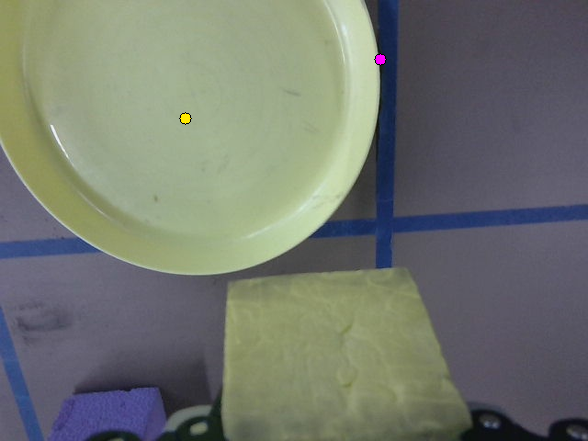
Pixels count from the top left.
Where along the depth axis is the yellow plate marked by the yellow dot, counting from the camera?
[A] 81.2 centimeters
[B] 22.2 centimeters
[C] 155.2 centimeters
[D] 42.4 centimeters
B
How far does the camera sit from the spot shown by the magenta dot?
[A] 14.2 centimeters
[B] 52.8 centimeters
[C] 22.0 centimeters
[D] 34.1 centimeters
C
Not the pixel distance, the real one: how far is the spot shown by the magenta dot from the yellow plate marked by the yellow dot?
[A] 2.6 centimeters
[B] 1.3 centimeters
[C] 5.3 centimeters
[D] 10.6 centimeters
D
